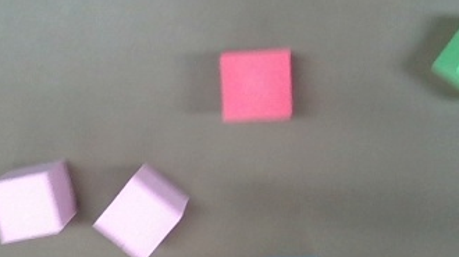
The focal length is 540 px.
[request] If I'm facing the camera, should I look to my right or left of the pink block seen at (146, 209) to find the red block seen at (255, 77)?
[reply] Left
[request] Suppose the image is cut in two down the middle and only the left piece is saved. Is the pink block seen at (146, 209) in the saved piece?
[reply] Yes
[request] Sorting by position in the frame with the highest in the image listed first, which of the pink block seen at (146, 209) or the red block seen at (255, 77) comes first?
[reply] The red block
